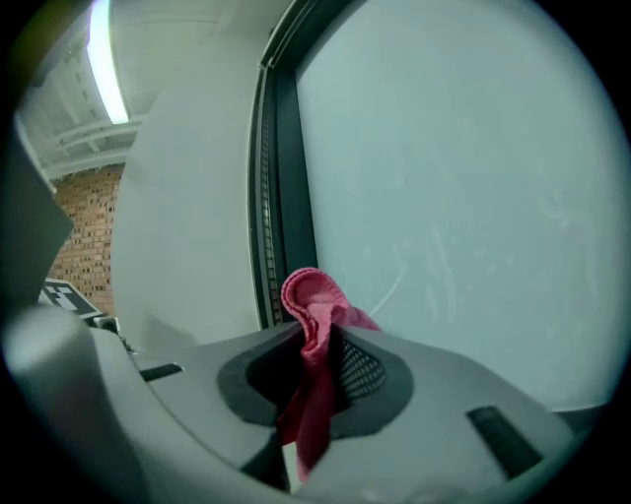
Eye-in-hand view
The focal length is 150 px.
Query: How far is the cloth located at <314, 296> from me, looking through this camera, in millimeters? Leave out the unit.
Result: 106
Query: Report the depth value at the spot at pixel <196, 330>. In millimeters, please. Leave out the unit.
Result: 220
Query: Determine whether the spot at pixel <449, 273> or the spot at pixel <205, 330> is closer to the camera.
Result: spot at pixel <449, 273>
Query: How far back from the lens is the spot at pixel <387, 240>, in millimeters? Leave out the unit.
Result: 146
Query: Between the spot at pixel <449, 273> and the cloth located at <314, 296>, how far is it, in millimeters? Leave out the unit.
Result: 111
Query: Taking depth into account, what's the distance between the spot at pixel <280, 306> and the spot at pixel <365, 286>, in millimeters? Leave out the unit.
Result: 119
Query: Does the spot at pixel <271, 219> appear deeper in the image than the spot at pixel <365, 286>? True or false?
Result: true
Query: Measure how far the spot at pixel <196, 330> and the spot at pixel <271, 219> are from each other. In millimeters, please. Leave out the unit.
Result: 260
